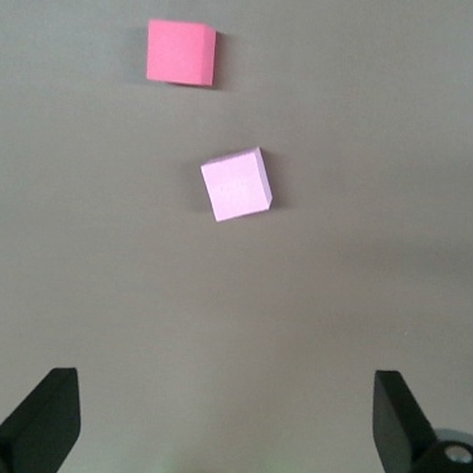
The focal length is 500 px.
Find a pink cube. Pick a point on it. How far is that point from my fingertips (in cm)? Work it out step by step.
Where the fingertips would meet: pixel (225, 399), depth ≈ 16.4 cm
Pink cube: pixel (234, 177), depth ≈ 53.6 cm
Forward = object depth - fingertip depth = 53.6 - 16.4 = 37.2 cm
Right of the fingertips ≈ -1.4 cm
Down from the fingertips ≈ -9.6 cm
Total distance = √(forward² + right² + down²) = √(37.2² + (-1.4)² + (-9.6)²) = 38.4 cm
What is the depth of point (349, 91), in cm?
56.3
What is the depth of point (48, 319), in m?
0.664
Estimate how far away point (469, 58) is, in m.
0.543
